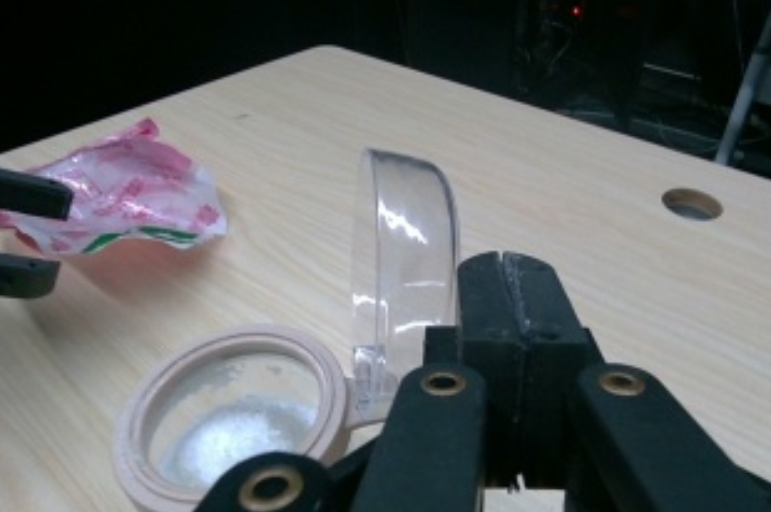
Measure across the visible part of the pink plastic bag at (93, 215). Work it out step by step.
True size ~ 13.9 cm
Edges: (32, 243), (203, 168)
Size in the image = sqrt((203 - 32)**2 + (243 - 168)**2) = 187 px
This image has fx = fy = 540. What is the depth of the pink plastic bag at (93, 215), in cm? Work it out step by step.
Depth = focal length * true size / size in the image = 540 * 13.9 / 187 = 40.1 cm
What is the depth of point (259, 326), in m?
0.217
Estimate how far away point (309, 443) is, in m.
0.178
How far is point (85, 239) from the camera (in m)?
0.348
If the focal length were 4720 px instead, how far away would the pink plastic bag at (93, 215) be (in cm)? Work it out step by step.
Depth = focal length * true size / size in the image = 4720 * 13.9 / 187 = 350.8 cm
